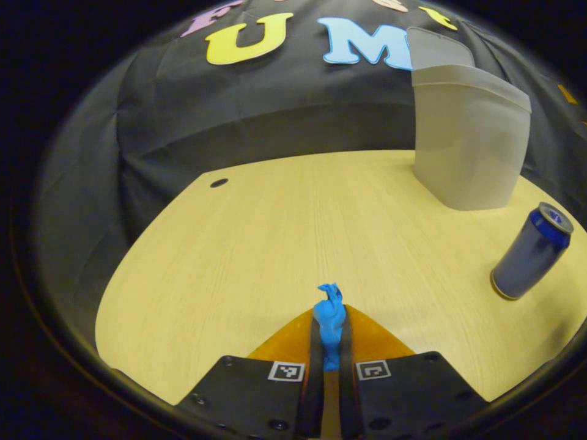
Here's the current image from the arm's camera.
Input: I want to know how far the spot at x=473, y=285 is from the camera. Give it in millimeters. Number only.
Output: 136
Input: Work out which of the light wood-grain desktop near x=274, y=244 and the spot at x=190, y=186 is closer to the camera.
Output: light wood-grain desktop near x=274, y=244
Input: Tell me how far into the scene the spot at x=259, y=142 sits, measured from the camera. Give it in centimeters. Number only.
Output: 64.5
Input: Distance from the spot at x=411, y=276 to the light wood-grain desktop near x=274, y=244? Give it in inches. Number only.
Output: 7.2
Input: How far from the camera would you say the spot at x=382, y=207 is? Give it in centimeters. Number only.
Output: 29.8
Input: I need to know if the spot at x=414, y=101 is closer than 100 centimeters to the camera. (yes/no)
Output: yes
